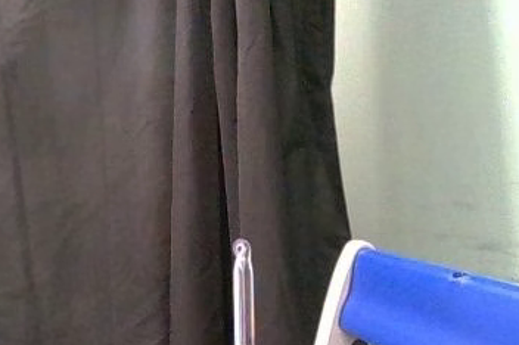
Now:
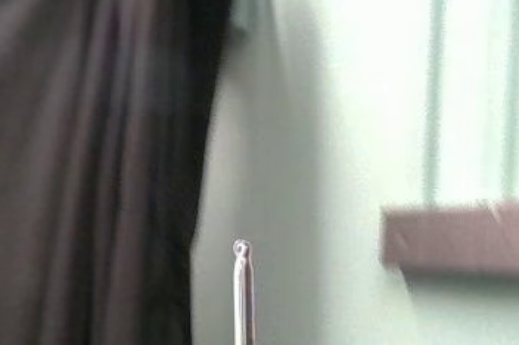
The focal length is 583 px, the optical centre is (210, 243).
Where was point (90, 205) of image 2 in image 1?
[205, 47]
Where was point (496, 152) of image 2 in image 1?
out of view
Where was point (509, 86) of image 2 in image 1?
out of view
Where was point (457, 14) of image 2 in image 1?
out of view
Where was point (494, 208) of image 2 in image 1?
out of view
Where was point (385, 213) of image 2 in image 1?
out of view
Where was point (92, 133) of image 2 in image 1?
out of view
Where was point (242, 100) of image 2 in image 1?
out of view
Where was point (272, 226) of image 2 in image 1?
[423, 38]
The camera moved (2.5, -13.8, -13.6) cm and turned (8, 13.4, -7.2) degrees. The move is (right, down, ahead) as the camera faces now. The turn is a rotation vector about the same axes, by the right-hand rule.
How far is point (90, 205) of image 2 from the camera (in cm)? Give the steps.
Match in image 1: (205, 47)
Lens distortion: small
With the camera's turn undone = (205, 47) rotated by (-8, -13.4, 7.2) degrees = (88, 123)
Disparity in y = 123 − 205 = -82 px
Pixels from centre = 123 − 243 = -120 px
Depth = (focal length × move down − pixels from centre × move ahead) / disparity = (583 × (-13.8) − (-120) × (-13.6)) / (-82) = (-8045.4 − 1632) / (-82) = -9677.4 / (-82) = 118.0 cm
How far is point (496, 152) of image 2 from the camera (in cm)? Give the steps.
Match in image 1: out of view, so can't triangulate
Estimated depth ≈ 75.1 cm
